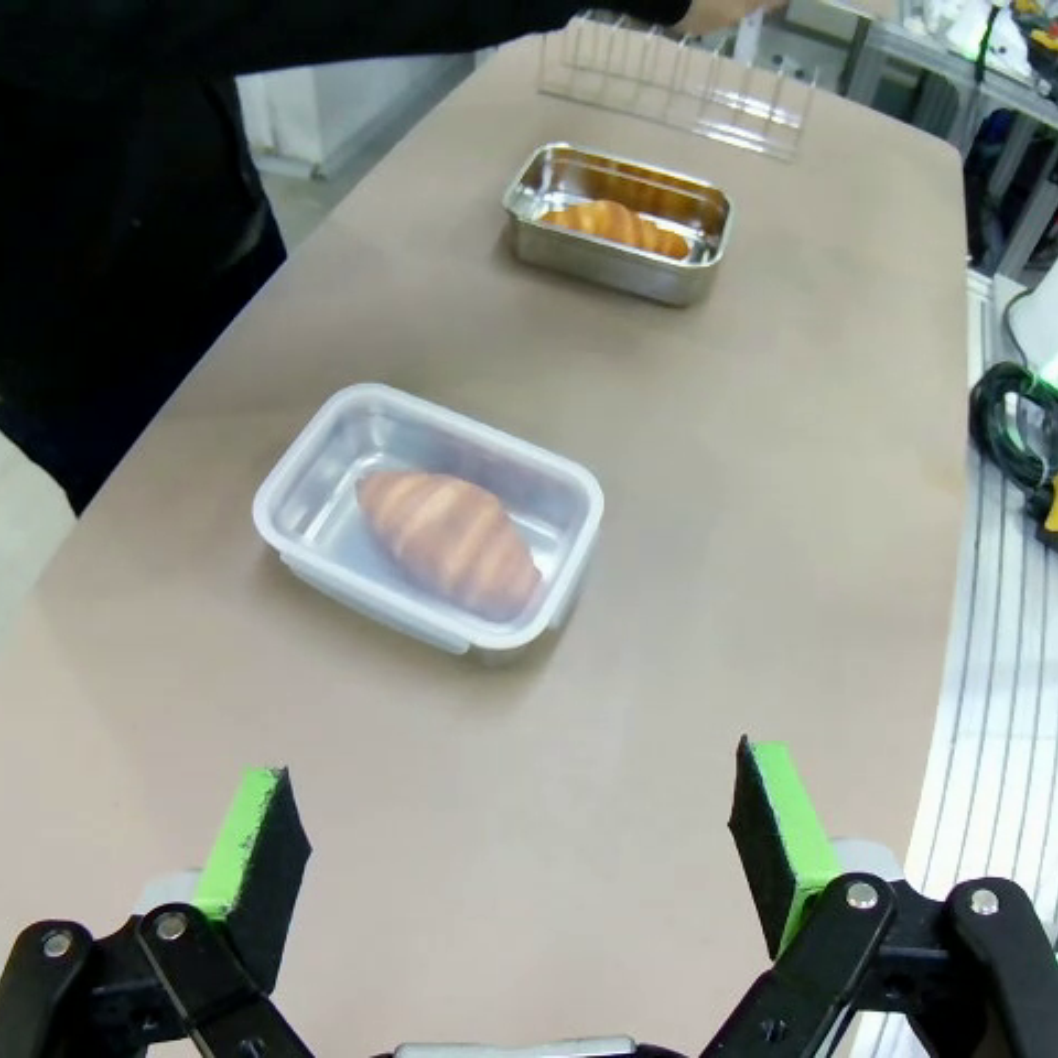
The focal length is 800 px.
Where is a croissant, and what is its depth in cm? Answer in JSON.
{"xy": [450, 534], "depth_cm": 47.1}
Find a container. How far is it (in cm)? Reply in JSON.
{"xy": [373, 428], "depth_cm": 53.6}
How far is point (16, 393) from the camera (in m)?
0.56
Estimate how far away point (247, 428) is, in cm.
56.4
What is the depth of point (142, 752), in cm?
44.0
